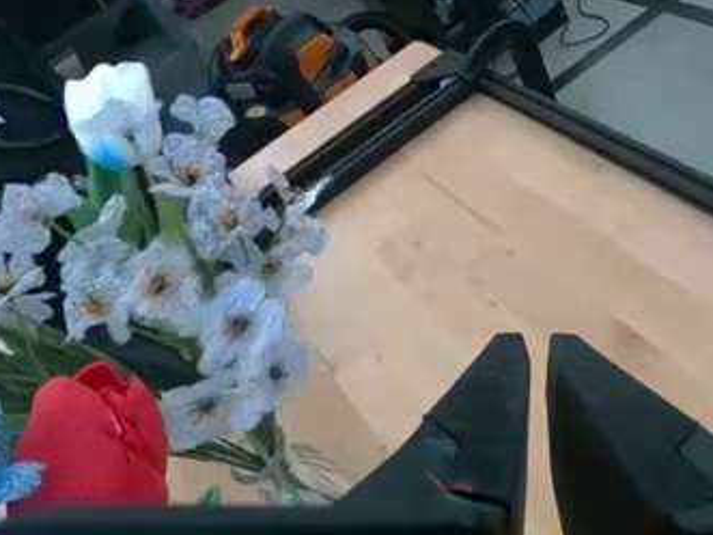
What's the depth of the spot at pixel (x=257, y=398) in this frame? Around 249 millimeters.
What depth would a depth sensor at the camera report for the spot at pixel (x=42, y=18)? I'd estimate 3470 millimeters.
Say whether the spot at pixel (x=500, y=389) sits closer to the lens than the spot at pixel (x=692, y=145) does. yes
Give me the range from the camera to the spot at pixel (x=324, y=326). That's 621 millimeters.
Could you tell me how far apart the spot at pixel (x=42, y=18) and the spot at pixel (x=371, y=119) really are? Somewhere around 3220 millimeters.
Quick one: how much further out is the spot at pixel (x=371, y=37) than the spot at pixel (x=371, y=119)? About 1326 millimeters further away.
Estimate the true distance between the spot at pixel (x=371, y=37) and the spot at pixel (x=500, y=389). Estimated: 2149 millimeters.
